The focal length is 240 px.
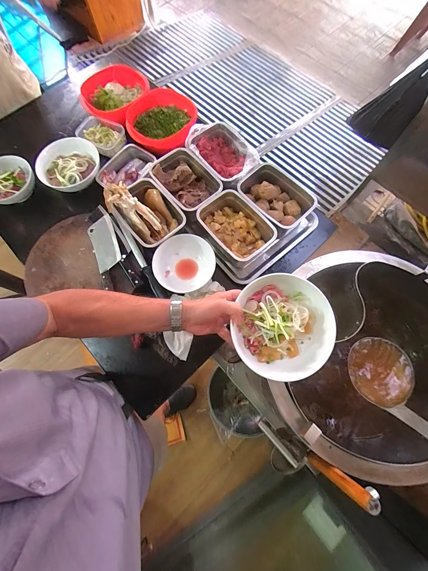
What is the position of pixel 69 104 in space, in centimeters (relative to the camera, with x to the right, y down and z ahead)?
(-52.7, -65.8, 88.7)

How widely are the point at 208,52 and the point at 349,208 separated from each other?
5.210 ft

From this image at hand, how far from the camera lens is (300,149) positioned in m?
1.856

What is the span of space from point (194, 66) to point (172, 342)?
2217 mm

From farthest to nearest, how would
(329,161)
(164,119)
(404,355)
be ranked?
(329,161), (164,119), (404,355)

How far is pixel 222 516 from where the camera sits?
1090 mm

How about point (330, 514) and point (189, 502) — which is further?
point (189, 502)

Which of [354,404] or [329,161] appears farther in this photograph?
[329,161]

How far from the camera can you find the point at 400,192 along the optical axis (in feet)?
4.572

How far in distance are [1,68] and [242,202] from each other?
0.890 m

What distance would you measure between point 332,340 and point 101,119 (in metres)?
0.956

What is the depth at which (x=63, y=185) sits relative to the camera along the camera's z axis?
73.7 cm

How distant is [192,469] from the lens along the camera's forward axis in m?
1.213

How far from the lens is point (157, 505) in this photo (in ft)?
3.753

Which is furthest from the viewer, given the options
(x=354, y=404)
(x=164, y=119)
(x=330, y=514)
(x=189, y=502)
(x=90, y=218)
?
(x=189, y=502)

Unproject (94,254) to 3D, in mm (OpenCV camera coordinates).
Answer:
(-348, -90, 711)

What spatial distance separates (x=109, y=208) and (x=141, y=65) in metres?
1.796

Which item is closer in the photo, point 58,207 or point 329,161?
point 58,207

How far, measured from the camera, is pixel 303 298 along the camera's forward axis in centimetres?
49.4

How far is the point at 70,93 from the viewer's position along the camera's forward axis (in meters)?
0.890

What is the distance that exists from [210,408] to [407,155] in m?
1.633

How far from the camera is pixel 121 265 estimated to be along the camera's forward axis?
2.240ft

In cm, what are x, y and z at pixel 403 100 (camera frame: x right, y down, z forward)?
(76.6, -74.7, 98.5)
